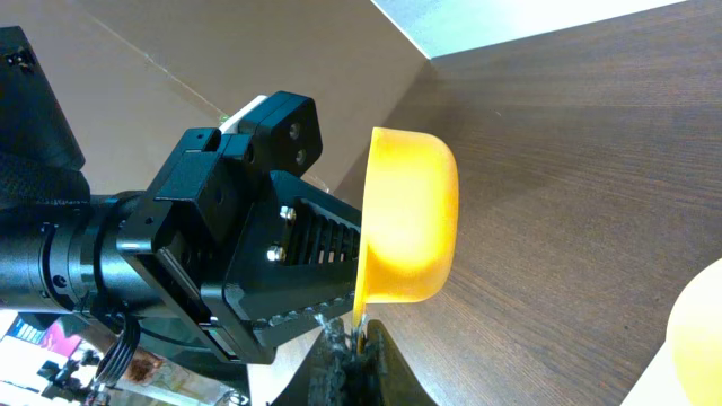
Along the viewing direction, how far away is point (320, 205), in millimetres? Tell me briefly.

It's roughly 160 millimetres from the lens.

Along the viewing direction, how far away is point (718, 173), in millimetres? Tell me briefly.

It's roughly 294 millimetres from the lens.

Along the viewing direction, how far away is point (156, 52), in millimetres? Tell me briefly.

It's roughly 738 millimetres from the lens.

Along the viewing direction, how far away is point (98, 308), in millimetres? Tell me briefly.

It's roughly 150 millimetres from the lens.

Along the viewing direction, how far away is point (675, 58), in millimetres? Tell me briefly.

It's roughly 383 millimetres from the lens.

Along the viewing direction, how far away is point (337, 294), in millimetres? Tell me briefly.

It's roughly 145 millimetres from the lens.

